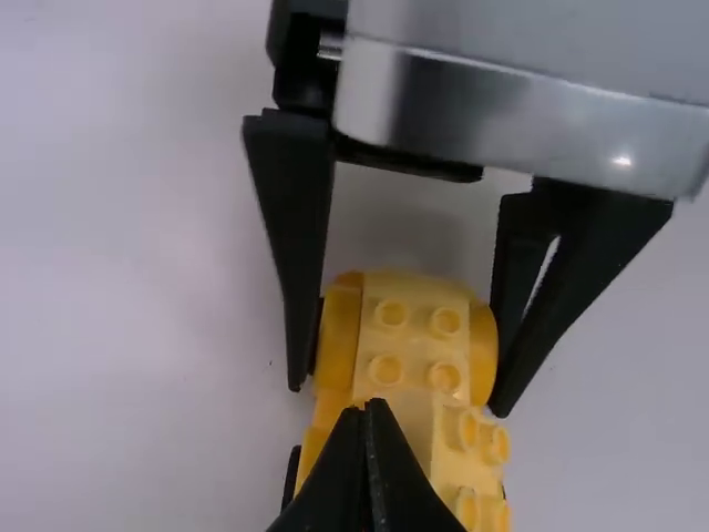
The z-distance from the camera to pixel (541, 441) is fifteen centimetres.
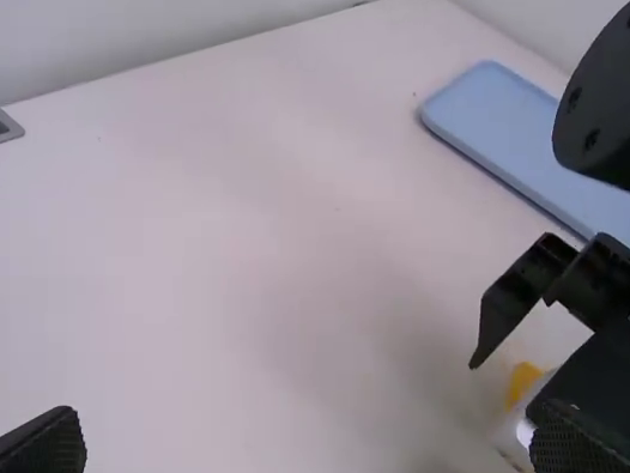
The z-distance from the camera to pixel (48, 185) is twenty-nine centimetres.
